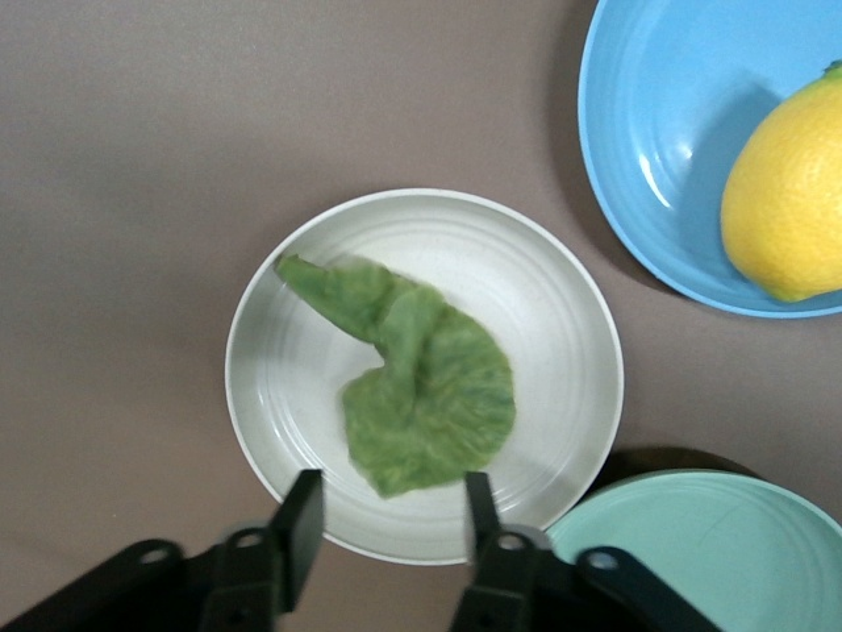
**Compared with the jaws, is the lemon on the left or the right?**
Relative to the gripper, the lemon is on the right.

